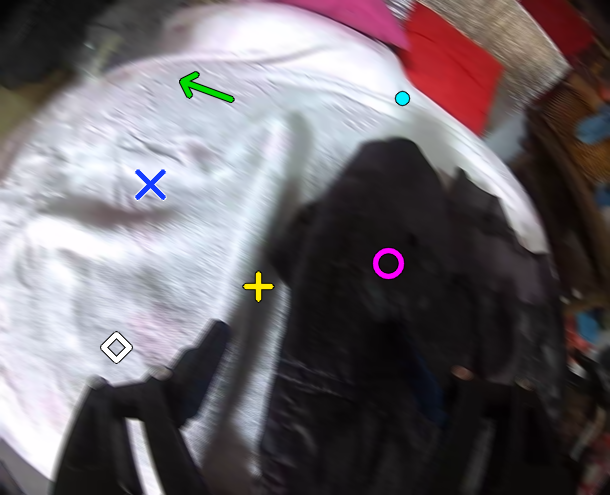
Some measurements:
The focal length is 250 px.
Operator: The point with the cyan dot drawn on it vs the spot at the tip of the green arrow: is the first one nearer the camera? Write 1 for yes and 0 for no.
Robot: 0
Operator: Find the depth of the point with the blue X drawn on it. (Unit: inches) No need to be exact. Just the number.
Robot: 6
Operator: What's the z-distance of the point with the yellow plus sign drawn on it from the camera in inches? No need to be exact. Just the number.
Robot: 6
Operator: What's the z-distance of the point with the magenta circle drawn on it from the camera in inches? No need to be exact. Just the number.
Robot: 5
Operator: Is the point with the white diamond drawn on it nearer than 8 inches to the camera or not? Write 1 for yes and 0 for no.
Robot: 1
